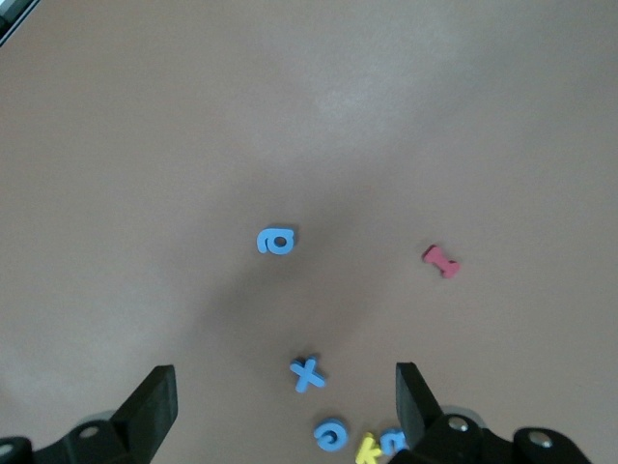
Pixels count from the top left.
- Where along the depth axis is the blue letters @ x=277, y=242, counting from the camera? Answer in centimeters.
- 34.8 centimeters
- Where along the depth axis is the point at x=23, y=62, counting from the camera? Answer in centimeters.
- 32.2 centimeters
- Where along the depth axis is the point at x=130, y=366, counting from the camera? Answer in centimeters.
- 38.0 centimeters
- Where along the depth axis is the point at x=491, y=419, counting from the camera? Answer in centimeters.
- 38.3 centimeters
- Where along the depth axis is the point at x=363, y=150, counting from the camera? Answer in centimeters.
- 33.2 centimeters
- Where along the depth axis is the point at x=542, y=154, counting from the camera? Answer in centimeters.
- 32.9 centimeters
